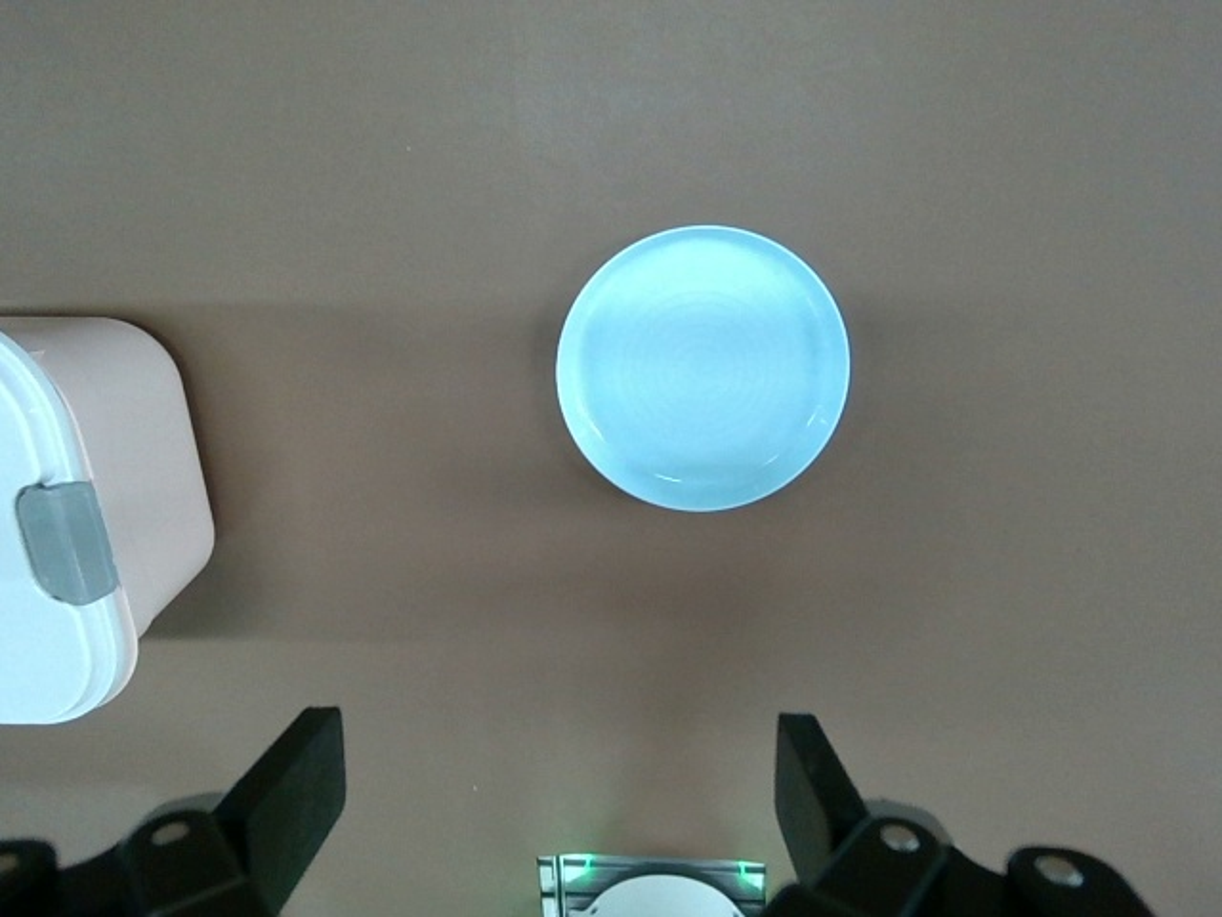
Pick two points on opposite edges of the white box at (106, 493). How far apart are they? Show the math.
Actual size ≈ 23.0 cm
Edges: (106, 319), (106, 702)
Apparent size = 702 − 319 = 383 px
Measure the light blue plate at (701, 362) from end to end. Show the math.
Actual size ≈ 18.3 cm
Edges: (600, 471), (806, 266)
Apparent size = √((806 − 600)² + (471 − 266)²) = 291 px
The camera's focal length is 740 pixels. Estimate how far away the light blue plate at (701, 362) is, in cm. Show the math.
Depth = focal length × actual size ÷ apparent size = 740 × 18.3 ÷ 291 = 46.5 cm
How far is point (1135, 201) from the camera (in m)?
0.43
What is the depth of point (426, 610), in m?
0.56
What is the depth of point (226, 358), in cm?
50.0
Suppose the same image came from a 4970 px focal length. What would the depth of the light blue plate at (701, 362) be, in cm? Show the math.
Depth = focal length × actual size ÷ apparent size = 4970 × 18.3 ÷ 291 = 312.5 cm
